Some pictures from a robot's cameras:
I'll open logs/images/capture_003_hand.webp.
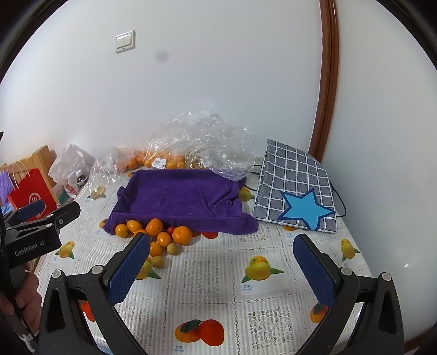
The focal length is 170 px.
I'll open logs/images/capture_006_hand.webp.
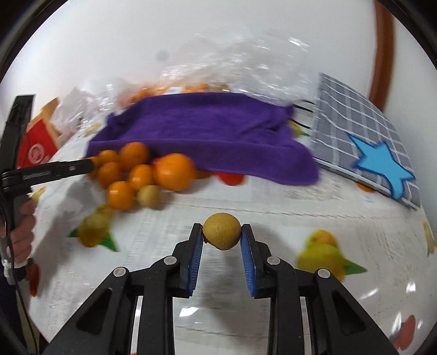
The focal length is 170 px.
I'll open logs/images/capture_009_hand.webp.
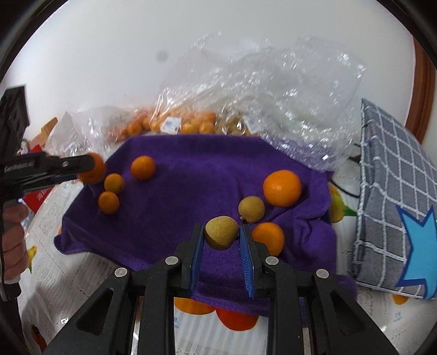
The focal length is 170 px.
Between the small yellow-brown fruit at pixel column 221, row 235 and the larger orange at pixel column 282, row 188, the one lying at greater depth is the larger orange.
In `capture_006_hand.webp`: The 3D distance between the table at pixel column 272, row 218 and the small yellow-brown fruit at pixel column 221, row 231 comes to 76 mm.
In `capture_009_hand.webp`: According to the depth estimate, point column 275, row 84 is 228 mm from the camera.
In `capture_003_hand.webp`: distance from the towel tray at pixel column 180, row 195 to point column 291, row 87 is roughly 576 mm
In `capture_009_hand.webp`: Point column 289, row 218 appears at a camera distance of 169 mm.
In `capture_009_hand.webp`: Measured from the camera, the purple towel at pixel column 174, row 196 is 215 mm away.
